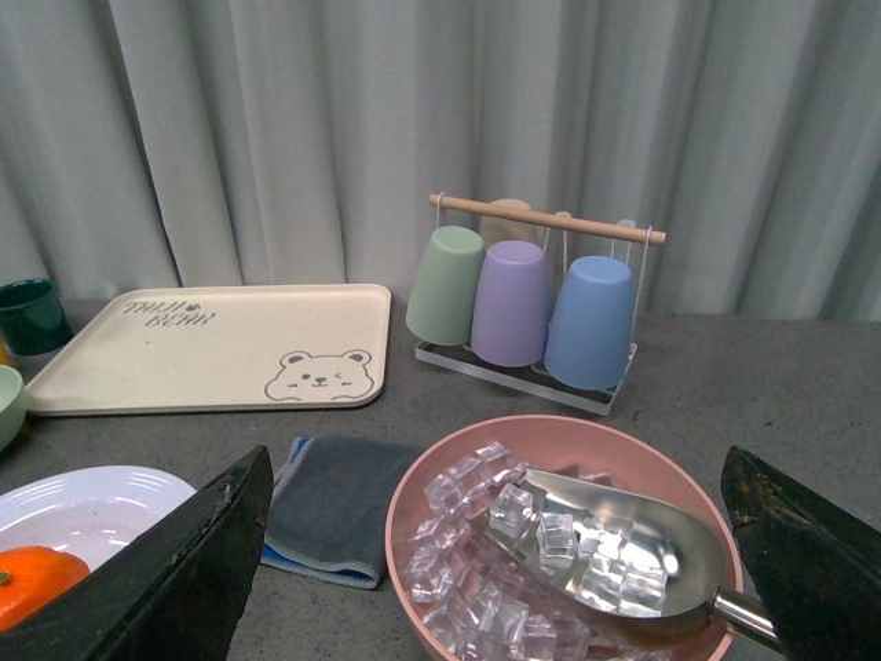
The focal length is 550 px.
(1) what in-plane offset gets the end effector aligned with the orange at (35,572) in the wrist cam view
Answer in inches. Digits only. Positive means right and down.
Solution: (-10.3, +8.9)
(2) how far ahead of the gripper tips is the orange at (35,572) along its axis
Answer in inches. Digits only.
Solution: 5.6
